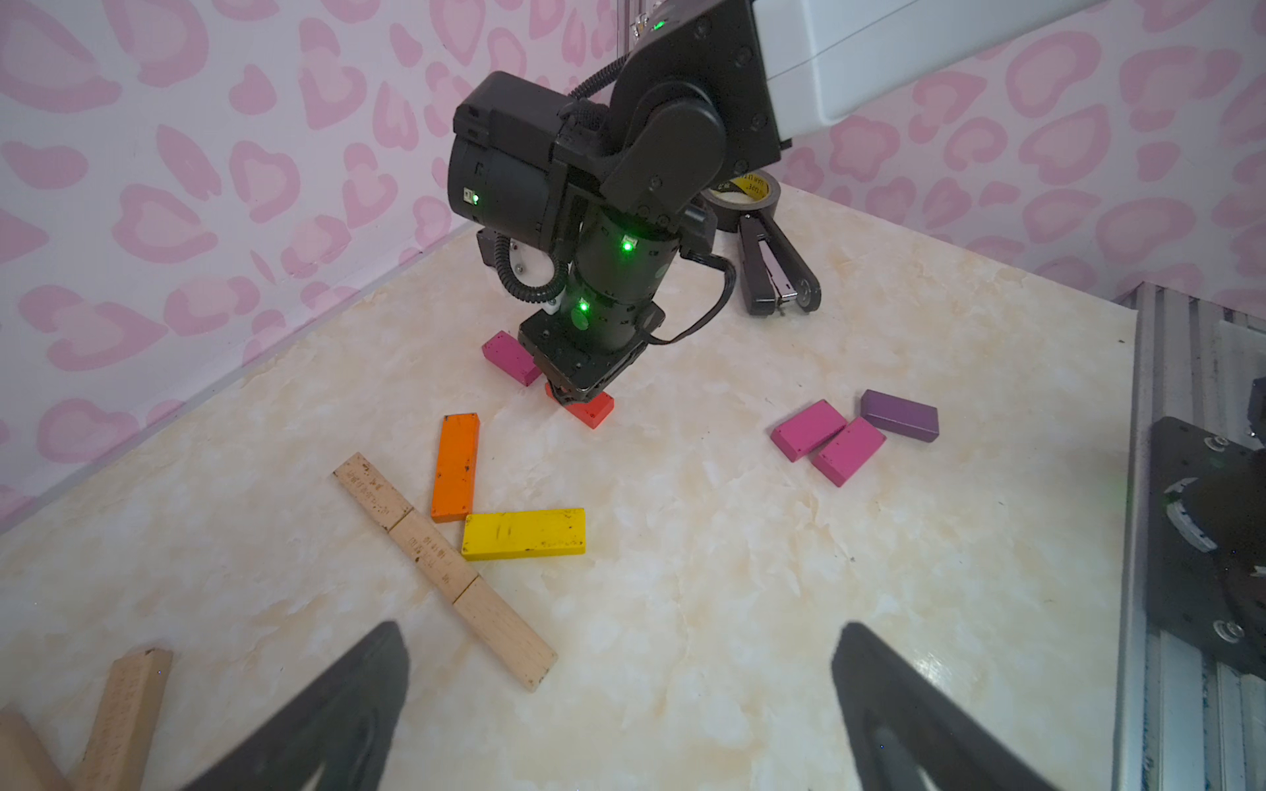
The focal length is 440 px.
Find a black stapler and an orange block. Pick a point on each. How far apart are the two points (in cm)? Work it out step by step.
Black stapler: at (775, 265), depth ≈ 49.0 cm
Orange block: at (454, 466), depth ≈ 36.3 cm
Offset across the image ≈ 36.1 cm
Depth offset = 49.0 − 36.3 = 12.7 cm
Total distance = √(offset across the image² + depth offset²) = √(36.1² + 12.7²) = 38.3 cm
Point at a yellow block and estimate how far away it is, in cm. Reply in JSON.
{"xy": [525, 533], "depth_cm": 33.1}
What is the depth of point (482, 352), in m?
0.45
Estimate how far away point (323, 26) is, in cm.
39.9
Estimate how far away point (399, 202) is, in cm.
52.5
